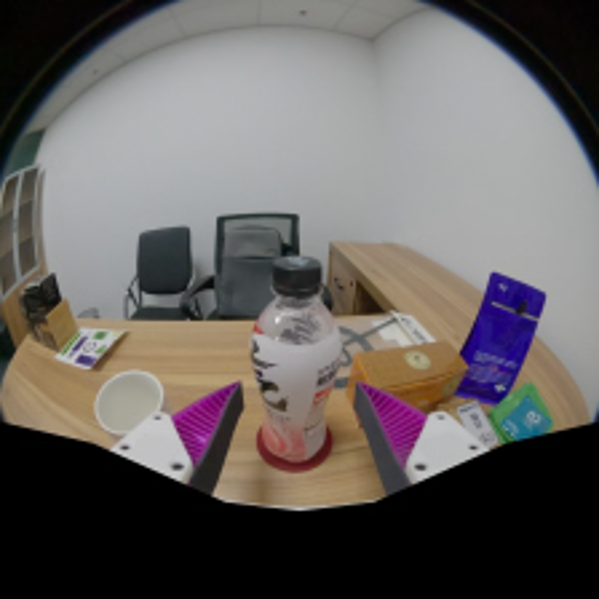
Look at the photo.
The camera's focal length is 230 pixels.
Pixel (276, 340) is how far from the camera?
I'd estimate 0.142 metres.

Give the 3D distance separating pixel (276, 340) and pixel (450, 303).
Looks like 0.625 metres.

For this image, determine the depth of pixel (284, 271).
Somewhere near 0.135 metres.

